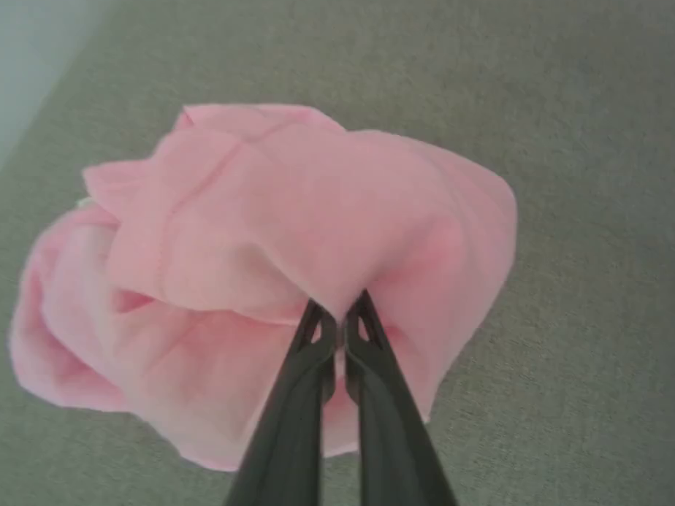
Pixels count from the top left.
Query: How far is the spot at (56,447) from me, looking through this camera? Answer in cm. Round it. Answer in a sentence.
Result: The distance between the lens and the spot at (56,447) is 18 centimeters.
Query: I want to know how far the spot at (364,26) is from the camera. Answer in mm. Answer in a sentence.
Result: Measured from the camera, the spot at (364,26) is 246 millimeters away.
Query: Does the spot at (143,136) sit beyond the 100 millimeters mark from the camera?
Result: Yep
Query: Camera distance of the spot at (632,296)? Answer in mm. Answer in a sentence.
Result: The distance from the camera to the spot at (632,296) is 196 millimeters.
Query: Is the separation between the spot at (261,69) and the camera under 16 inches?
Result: Yep
